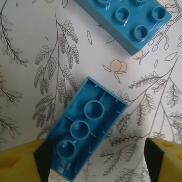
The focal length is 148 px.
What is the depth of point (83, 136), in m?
0.097
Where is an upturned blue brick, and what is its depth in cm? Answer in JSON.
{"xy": [86, 148], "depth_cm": 10.1}
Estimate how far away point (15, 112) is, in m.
0.118
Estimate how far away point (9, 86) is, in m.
0.116
